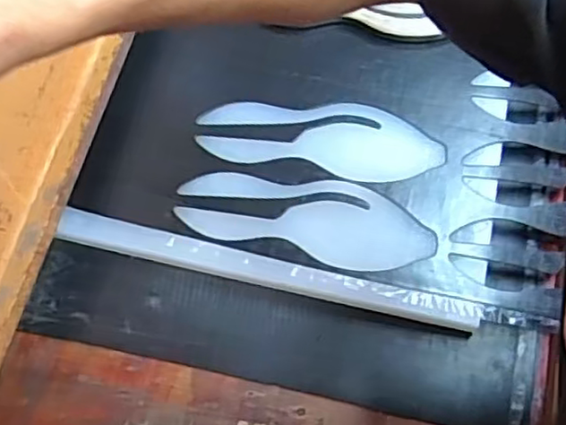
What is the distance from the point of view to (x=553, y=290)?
675 millimetres

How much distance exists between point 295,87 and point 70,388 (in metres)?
0.412

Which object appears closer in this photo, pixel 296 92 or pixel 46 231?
pixel 46 231

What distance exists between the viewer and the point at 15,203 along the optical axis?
616mm

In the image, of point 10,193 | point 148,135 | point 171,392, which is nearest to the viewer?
point 10,193

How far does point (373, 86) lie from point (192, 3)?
18.49 inches

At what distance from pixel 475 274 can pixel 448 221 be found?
0.064 m

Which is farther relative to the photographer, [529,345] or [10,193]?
[529,345]

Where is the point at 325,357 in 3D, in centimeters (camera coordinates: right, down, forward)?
(4.5, 15.2, 68.6)

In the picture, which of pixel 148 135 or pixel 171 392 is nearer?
pixel 171 392

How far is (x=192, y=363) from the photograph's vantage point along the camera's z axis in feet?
2.256

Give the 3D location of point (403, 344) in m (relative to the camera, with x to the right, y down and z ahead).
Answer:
(0.127, 0.139, 0.688)

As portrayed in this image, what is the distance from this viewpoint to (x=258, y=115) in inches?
29.86

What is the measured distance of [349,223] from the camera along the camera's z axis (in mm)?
707

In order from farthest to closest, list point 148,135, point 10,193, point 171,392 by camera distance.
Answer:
point 148,135 > point 171,392 > point 10,193

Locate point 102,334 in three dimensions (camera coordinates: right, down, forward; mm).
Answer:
(-191, 129, 695)

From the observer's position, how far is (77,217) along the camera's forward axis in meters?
0.717

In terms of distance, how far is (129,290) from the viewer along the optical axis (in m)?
0.713

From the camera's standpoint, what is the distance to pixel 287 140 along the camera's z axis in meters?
0.751

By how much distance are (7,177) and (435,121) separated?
46.0 cm

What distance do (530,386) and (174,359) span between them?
1.218 ft

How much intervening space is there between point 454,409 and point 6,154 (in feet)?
1.636

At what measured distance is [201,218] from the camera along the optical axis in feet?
2.332
